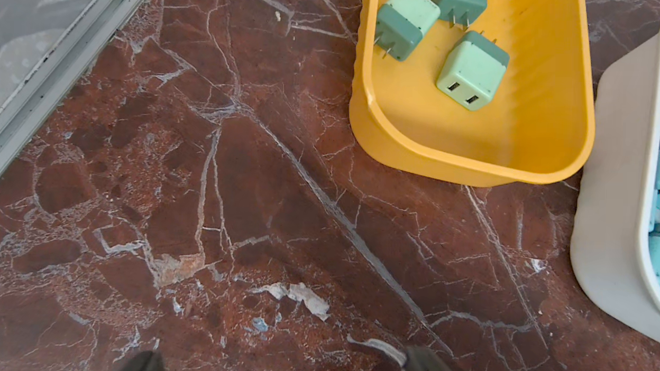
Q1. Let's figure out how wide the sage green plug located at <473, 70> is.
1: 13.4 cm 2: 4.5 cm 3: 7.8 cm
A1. 2: 4.5 cm

